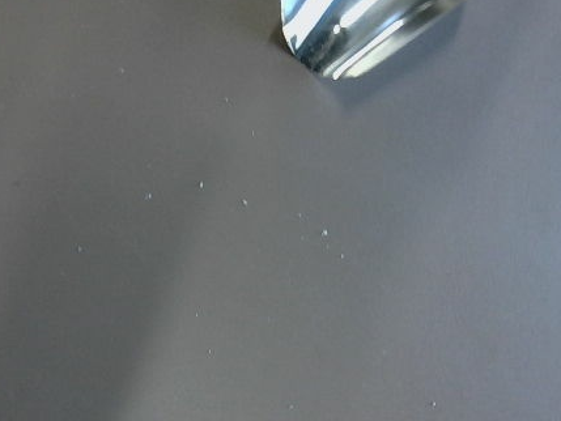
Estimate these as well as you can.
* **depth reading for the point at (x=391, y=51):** 14.0 inches
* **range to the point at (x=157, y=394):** 14.1 inches
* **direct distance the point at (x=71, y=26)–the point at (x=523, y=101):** 11.2 inches
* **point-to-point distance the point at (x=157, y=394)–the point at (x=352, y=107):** 8.2 inches
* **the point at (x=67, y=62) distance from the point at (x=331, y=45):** 6.3 inches
